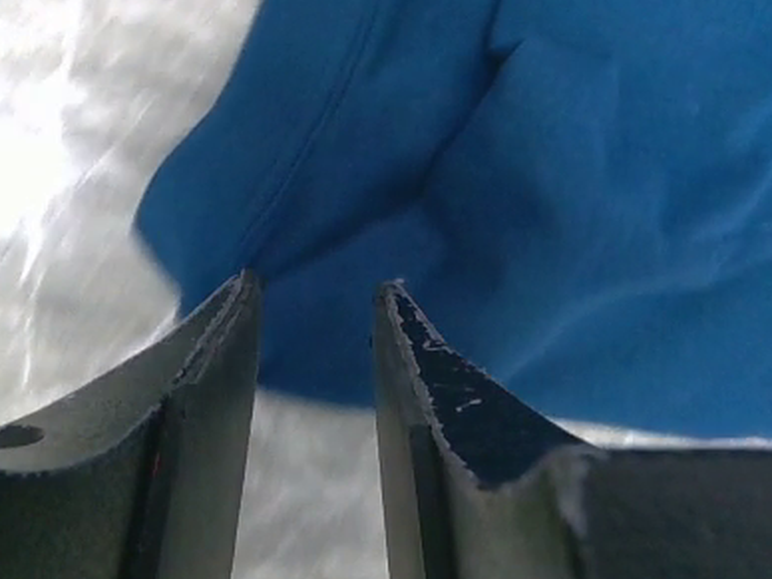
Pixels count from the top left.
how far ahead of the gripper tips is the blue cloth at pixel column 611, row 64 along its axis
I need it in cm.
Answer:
Around 6 cm
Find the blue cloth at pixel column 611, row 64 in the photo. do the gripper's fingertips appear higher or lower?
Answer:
Lower
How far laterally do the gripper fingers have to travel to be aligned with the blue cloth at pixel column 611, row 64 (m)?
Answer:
0.07 m to the right
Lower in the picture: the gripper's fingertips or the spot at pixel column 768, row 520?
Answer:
The spot at pixel column 768, row 520
